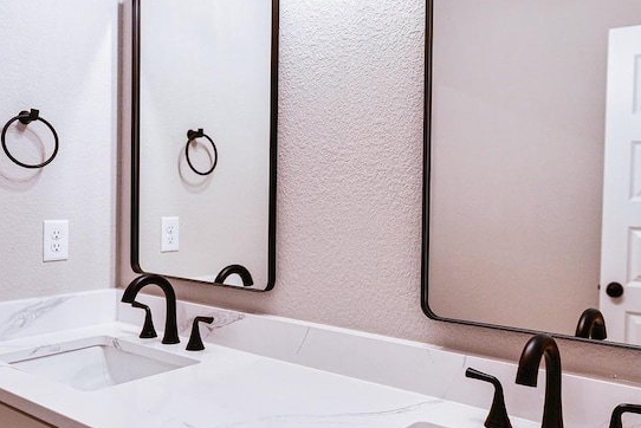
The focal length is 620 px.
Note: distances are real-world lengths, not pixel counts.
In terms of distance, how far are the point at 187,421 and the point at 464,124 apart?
0.78 metres

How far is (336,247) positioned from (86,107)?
0.92 m

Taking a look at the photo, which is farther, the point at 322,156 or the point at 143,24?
the point at 143,24

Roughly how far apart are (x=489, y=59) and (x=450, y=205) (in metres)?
0.30

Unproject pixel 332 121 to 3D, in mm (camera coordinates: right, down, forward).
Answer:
(30, -221, 1467)

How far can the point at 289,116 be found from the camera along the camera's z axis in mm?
1555

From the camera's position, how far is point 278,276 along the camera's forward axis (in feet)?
5.19

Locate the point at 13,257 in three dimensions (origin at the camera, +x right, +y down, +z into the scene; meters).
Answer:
(-0.83, 0.12, 1.71)

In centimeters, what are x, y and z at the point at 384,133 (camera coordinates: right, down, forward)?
(14, -18, 138)

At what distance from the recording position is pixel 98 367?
1739 mm

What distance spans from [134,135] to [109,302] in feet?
1.70

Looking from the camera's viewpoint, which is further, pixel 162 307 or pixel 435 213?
pixel 162 307

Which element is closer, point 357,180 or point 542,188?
point 542,188

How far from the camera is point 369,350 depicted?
1.38 meters

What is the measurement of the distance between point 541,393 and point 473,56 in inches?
26.2

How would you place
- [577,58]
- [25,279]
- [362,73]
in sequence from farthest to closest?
[25,279], [362,73], [577,58]

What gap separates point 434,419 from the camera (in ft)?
3.81

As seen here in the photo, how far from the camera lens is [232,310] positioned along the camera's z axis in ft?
5.47

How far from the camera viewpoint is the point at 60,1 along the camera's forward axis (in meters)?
1.78

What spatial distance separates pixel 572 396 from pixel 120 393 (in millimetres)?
885

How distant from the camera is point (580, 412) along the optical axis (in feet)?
3.61

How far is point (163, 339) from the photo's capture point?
1668 millimetres

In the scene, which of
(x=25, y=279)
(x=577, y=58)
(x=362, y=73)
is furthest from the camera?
(x=25, y=279)
